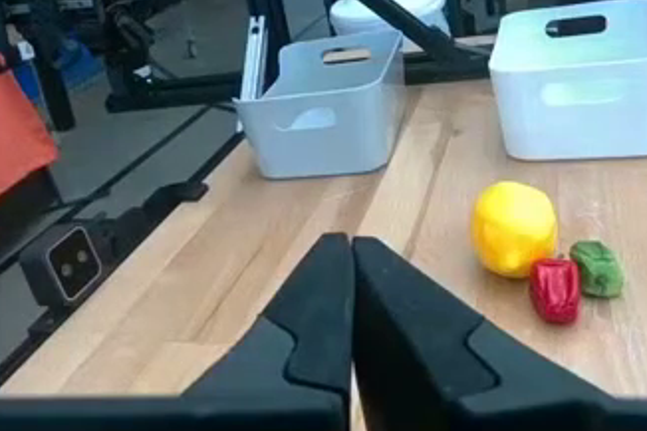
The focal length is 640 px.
1. Suppose the lens faces north horizontally: is the small pepper located at x=554, y=277 more to the west or east of the image centre? Answer in JSON.
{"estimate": "east"}
2. Which side of the small pepper located at x=554, y=277 would you tap to send it away from the middle of the picture, right or left? Answer in JSON.
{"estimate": "left"}
